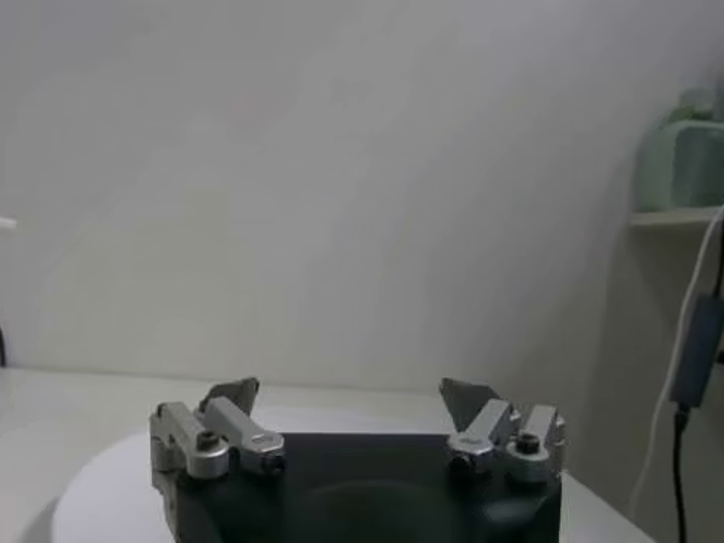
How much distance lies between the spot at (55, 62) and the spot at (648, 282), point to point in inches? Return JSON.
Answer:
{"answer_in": 34.0}
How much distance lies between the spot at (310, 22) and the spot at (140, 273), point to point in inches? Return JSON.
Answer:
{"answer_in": 15.2}
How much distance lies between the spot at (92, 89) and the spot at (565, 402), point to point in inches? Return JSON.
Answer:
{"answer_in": 30.6}
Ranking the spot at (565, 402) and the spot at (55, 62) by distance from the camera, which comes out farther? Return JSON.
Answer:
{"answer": "spot at (565, 402)"}
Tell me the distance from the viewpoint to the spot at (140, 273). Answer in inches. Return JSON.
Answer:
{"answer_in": 24.1}
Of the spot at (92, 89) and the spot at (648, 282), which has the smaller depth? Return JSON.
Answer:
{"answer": "spot at (92, 89)"}
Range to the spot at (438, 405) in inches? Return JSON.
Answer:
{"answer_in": 25.3}
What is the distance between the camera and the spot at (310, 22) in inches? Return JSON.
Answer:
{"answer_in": 24.5}
